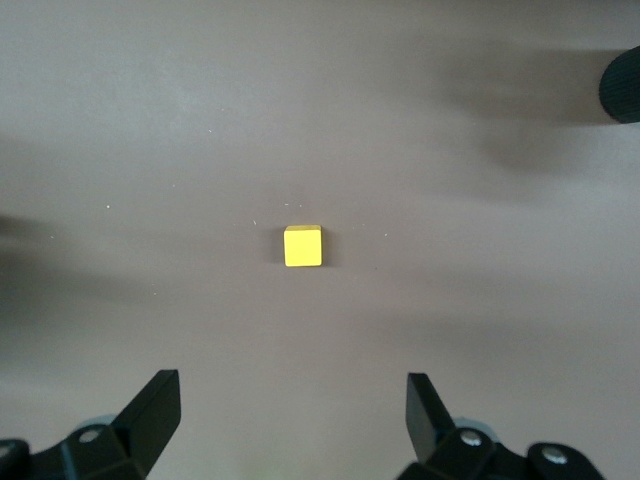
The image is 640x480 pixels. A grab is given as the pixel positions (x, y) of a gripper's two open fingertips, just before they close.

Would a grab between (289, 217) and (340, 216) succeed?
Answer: No

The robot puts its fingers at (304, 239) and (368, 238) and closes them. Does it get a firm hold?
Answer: No

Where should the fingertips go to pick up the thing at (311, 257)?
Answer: [[280, 245], [330, 242]]

